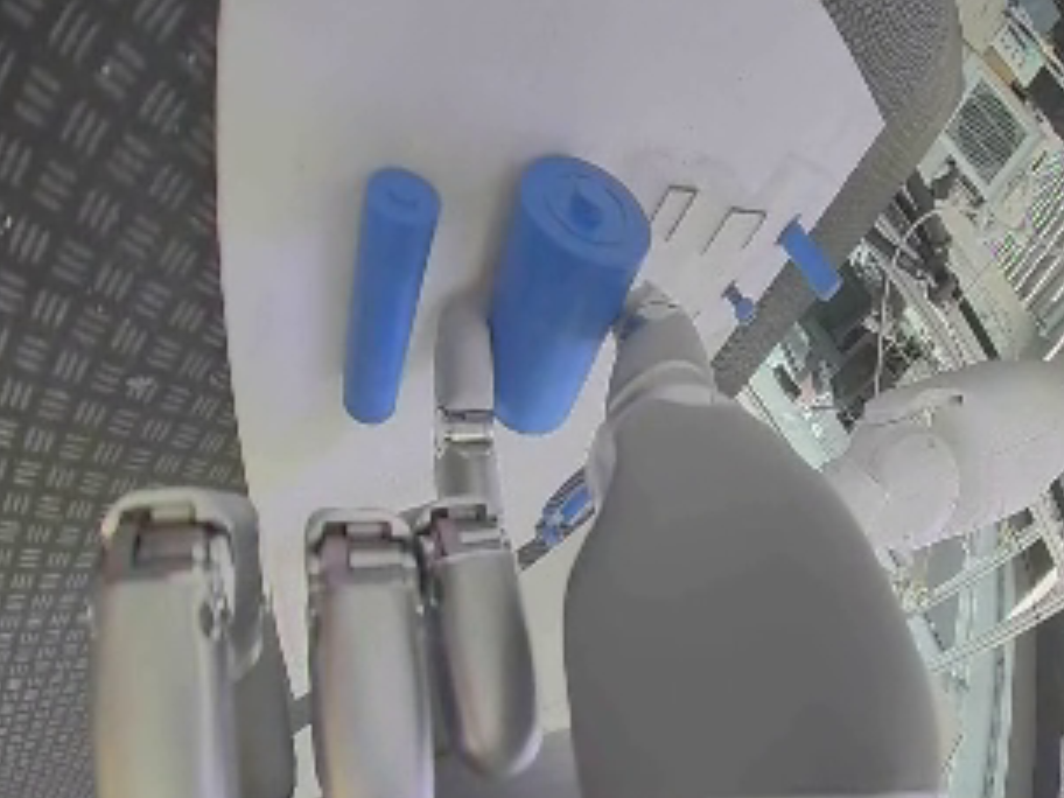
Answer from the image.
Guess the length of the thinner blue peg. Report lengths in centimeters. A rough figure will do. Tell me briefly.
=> Around 5cm, longest side.
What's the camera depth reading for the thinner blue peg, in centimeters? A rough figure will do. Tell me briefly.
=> I'd estimate 8cm.
